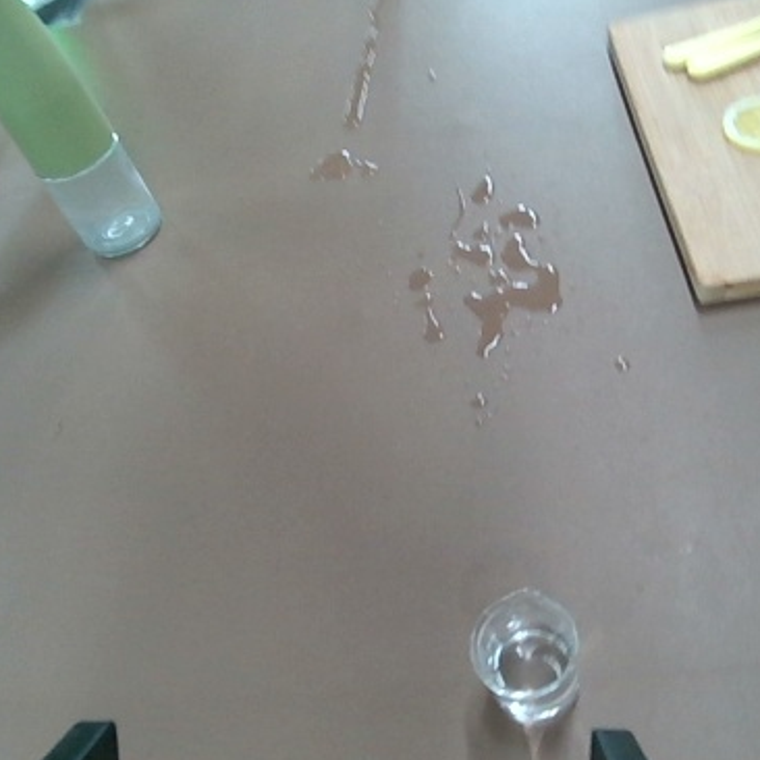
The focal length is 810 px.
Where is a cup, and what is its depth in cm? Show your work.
Location: (526, 640)
Opposite edges: (485, 611), (574, 700)
Size in the image = sqrt((574 - 485)^2 + (700 - 611)^2) = 126 px
Physical size ≈ 6.7 cm
Distance from the camera = focal length * physical size / size in the image = 810 * 6.7 / 126 = 43.1 cm
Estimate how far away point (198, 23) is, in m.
0.911
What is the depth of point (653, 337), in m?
0.514
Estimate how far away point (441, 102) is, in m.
0.713
